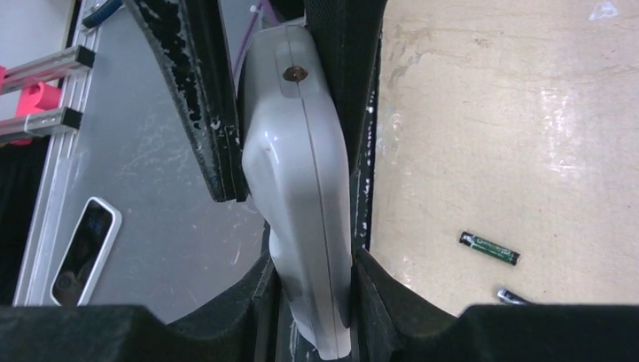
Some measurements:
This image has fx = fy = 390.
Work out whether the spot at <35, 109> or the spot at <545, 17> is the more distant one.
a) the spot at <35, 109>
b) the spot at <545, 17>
a) the spot at <35, 109>

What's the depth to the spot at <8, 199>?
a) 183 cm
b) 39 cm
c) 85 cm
c) 85 cm

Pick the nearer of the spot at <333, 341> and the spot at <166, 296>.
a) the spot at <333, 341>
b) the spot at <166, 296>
a) the spot at <333, 341>

